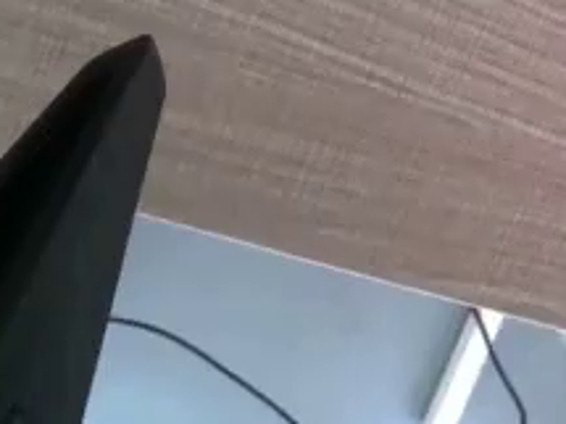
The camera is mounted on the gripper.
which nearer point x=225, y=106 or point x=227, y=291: Point x=225, y=106.
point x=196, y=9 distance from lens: 244 millimetres.
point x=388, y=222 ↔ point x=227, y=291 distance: 811 millimetres.
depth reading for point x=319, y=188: 273 millimetres.
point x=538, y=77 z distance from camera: 268 millimetres.
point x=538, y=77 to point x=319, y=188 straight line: 79 millimetres.
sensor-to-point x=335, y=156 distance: 269 millimetres.
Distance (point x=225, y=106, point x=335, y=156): 38 millimetres.
